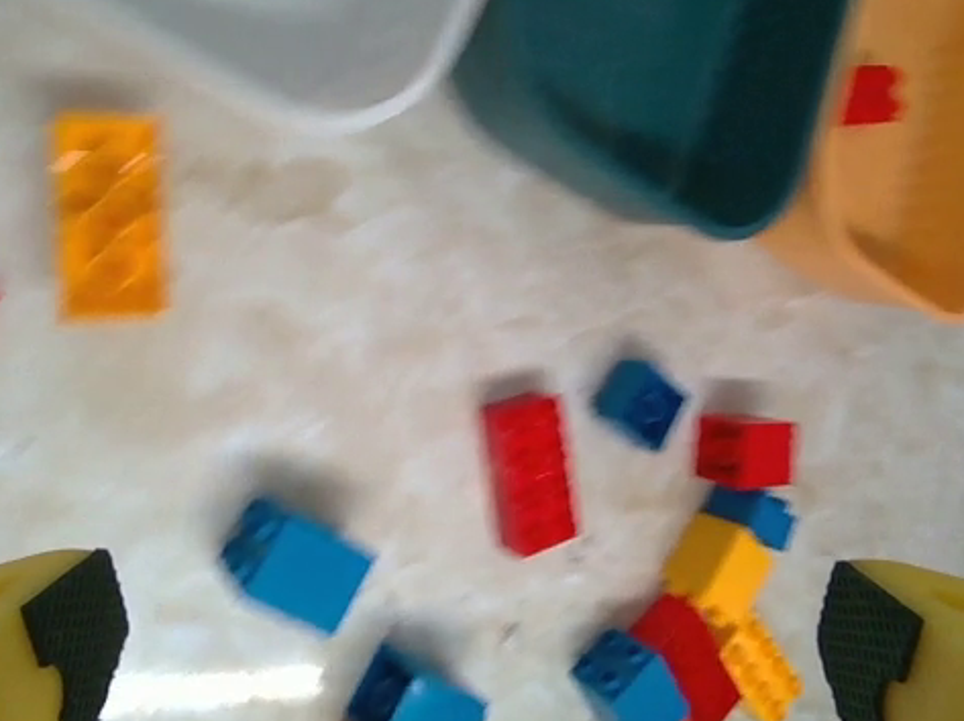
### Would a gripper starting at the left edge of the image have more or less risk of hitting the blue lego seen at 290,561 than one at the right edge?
more

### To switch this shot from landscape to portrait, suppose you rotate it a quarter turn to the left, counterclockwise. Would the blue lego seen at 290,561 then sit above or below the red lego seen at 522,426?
below

